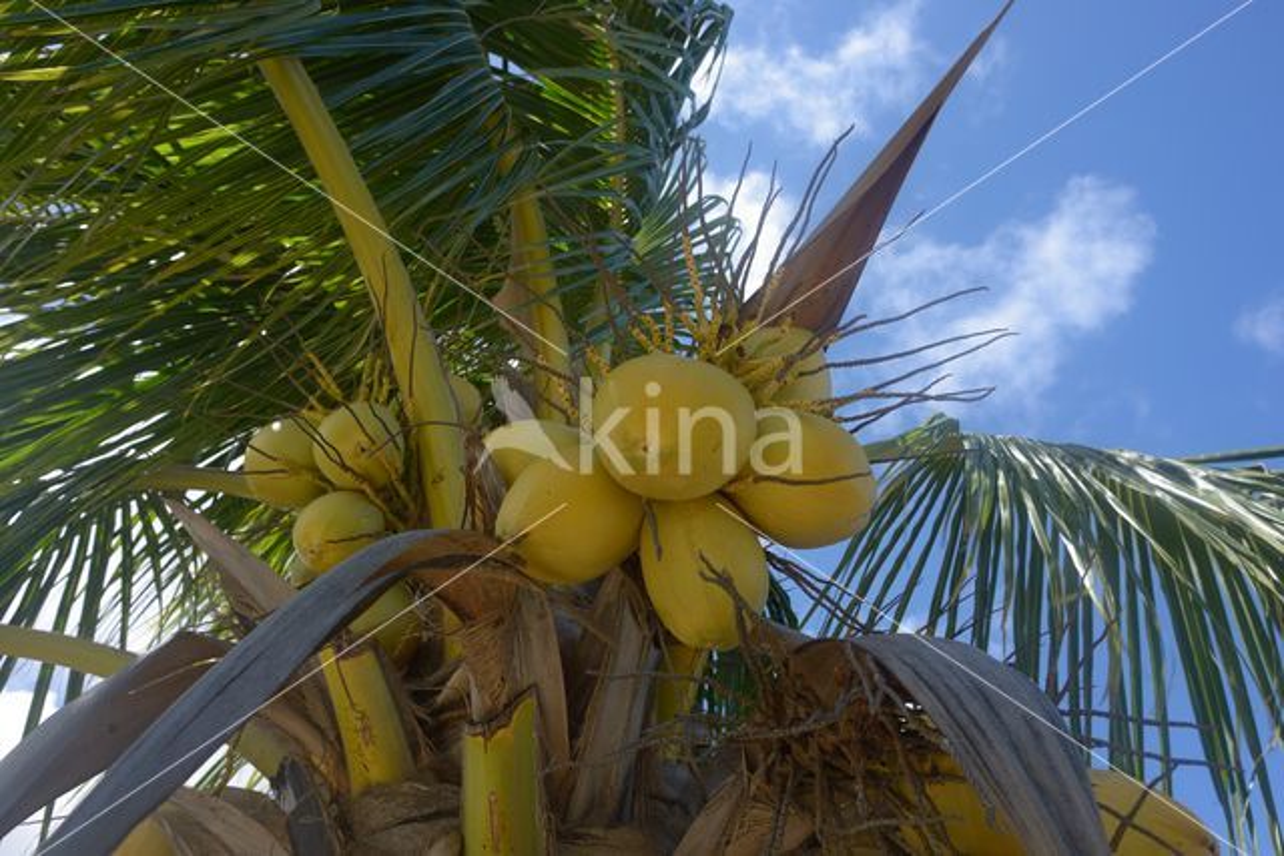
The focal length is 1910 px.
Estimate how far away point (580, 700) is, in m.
2.61
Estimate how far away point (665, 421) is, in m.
2.09
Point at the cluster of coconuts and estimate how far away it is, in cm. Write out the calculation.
Pixel: (687, 480)
Edges: (498, 520), (859, 448)
Size in the image = √((859 - 498)² + (520 - 448)²) = 368 px
Real size ≈ 41.9 cm
Depth = focal length × real size / size in the image = 1910 × 41.9 / 368 = 217.5 cm
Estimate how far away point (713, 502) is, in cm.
220.7
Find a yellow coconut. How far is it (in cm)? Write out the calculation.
Pixel: (673, 425)
Edges: (594, 415), (753, 438)
Size in the image = √((753 - 594)² + (438 - 415)²) = 161 px
Real size ≈ 17.6 cm
Depth = focal length × real size / size in the image = 1910 × 17.6 / 161 = 208.8 cm
